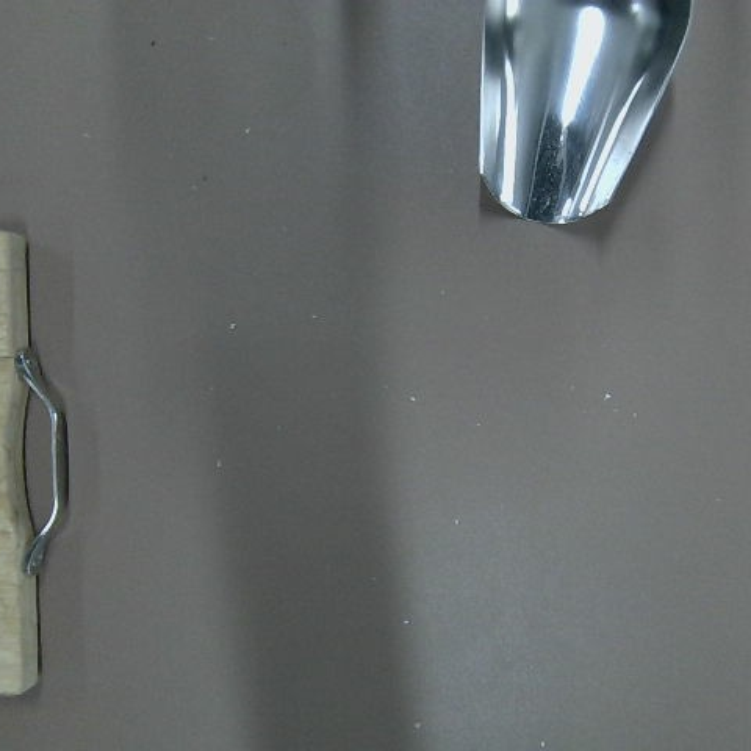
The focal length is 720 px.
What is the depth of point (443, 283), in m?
0.38
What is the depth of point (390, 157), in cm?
38.1
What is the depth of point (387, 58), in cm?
37.9
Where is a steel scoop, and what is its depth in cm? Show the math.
Location: (578, 102)
Edge pixels: (477, 112), (656, 112)
Size in the image = 656 - 477 = 179 px
True size ≈ 8.8 cm
Distance = focal length · true size / size in the image = 720 · 8.8 / 179 = 35.4 cm
